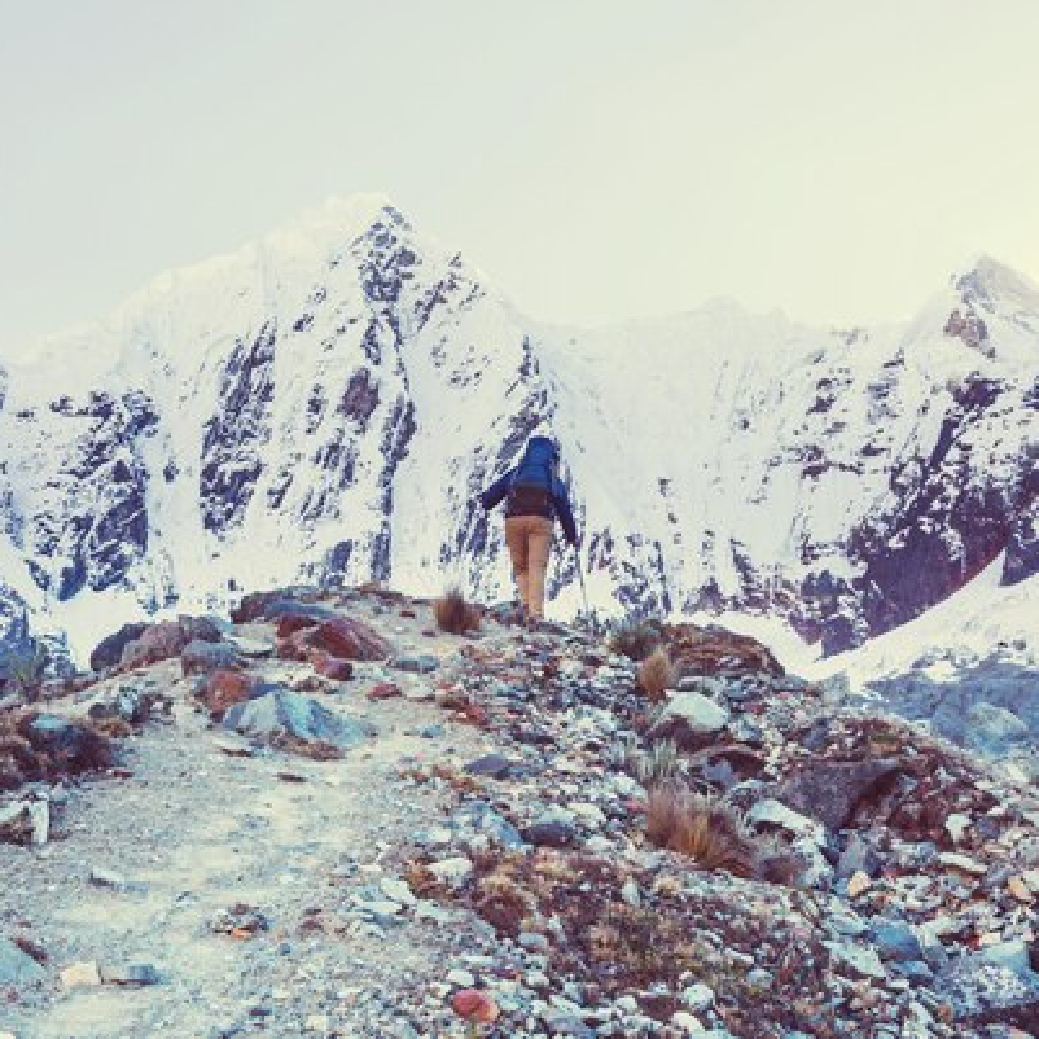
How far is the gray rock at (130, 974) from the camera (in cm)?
645.3
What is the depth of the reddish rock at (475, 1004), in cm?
644.5
